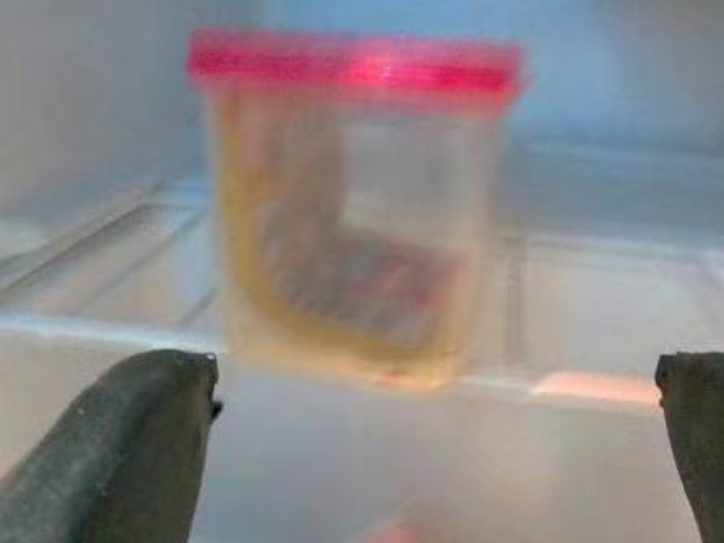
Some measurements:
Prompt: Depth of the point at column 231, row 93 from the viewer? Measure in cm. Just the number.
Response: 13

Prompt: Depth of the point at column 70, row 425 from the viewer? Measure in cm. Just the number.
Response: 7

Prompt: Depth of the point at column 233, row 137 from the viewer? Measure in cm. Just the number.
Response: 14

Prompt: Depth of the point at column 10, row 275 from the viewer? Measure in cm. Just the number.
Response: 19

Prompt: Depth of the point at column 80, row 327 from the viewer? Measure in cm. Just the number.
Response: 17

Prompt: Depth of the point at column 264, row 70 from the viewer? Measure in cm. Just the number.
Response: 13

